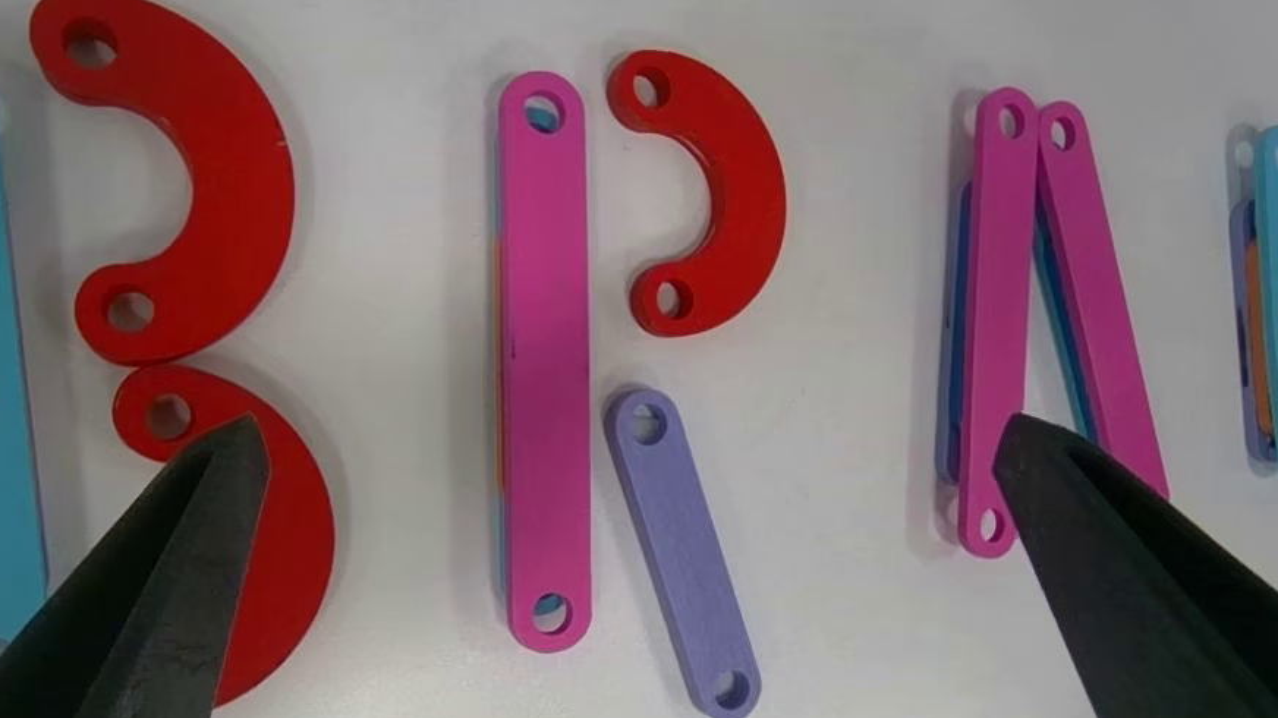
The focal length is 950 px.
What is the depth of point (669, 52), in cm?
22.8
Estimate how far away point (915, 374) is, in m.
0.27
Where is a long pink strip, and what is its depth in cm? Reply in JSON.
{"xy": [1001, 153], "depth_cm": 26.2}
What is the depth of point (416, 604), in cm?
21.6
